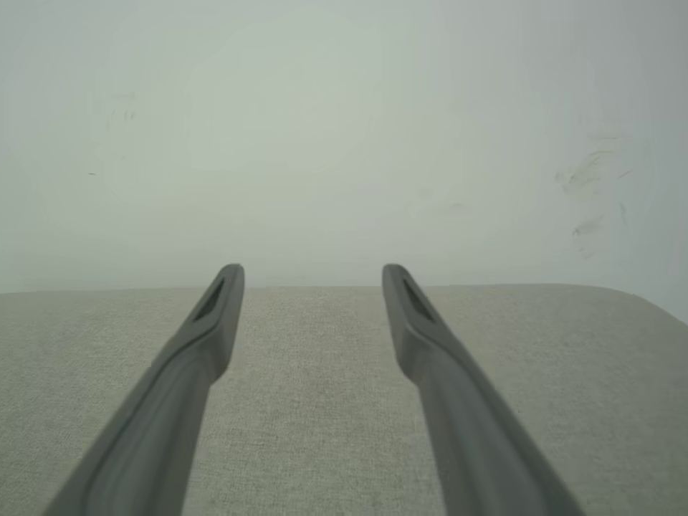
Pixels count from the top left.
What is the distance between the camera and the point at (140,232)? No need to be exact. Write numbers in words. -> Six hundred thirty-eight millimetres
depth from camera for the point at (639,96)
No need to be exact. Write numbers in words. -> Five hundred eighteen millimetres
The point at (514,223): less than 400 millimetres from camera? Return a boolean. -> False
